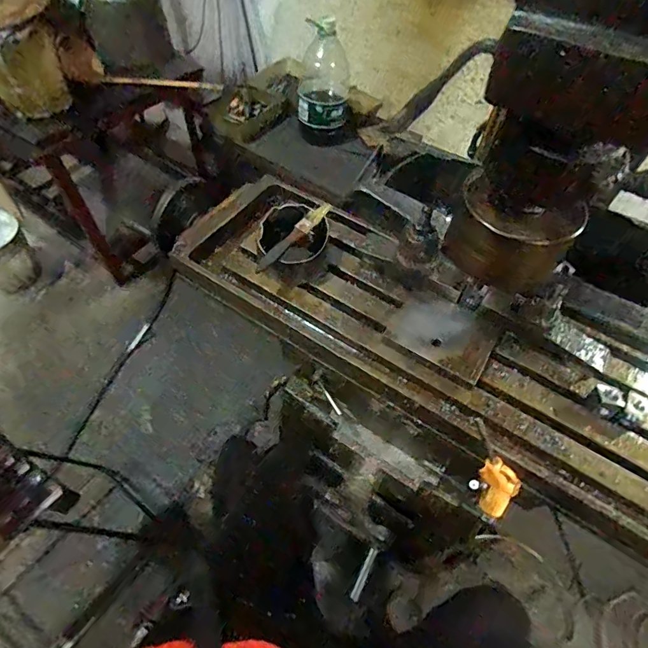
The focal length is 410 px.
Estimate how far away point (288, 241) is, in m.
0.574
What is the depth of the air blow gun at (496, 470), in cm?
49.5
